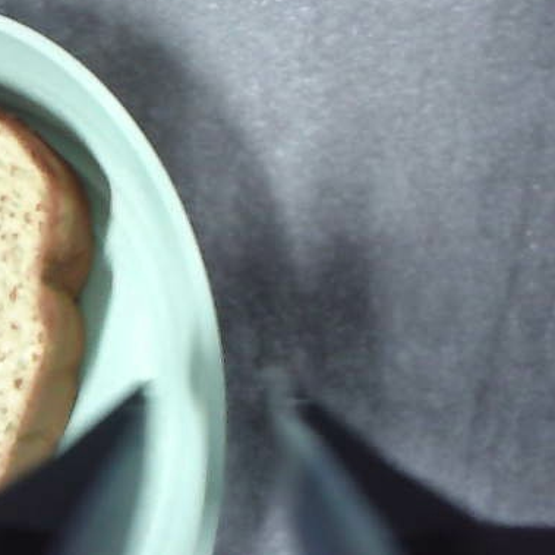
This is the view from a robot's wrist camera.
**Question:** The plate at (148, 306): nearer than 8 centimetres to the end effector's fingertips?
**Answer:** yes

